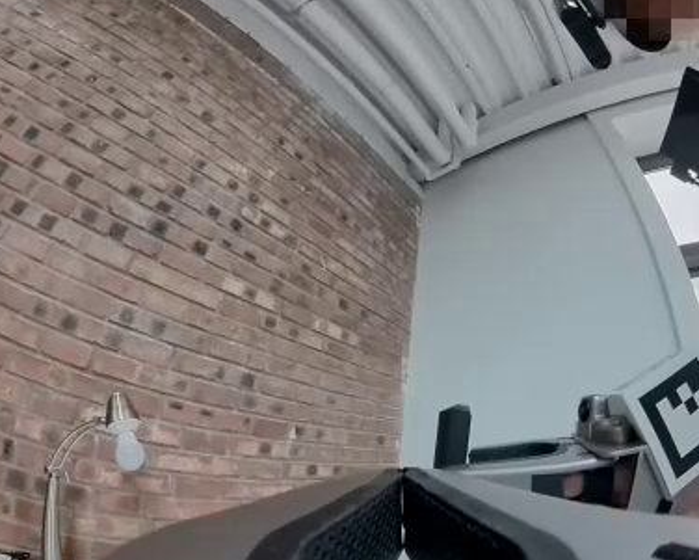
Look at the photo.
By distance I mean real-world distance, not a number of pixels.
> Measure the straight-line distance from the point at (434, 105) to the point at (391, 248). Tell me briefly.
Best guess: 70.3cm.
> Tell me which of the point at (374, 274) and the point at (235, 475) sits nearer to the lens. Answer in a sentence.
The point at (235, 475) is in front.
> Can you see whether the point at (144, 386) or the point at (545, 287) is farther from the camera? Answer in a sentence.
The farther one is the point at (545, 287).
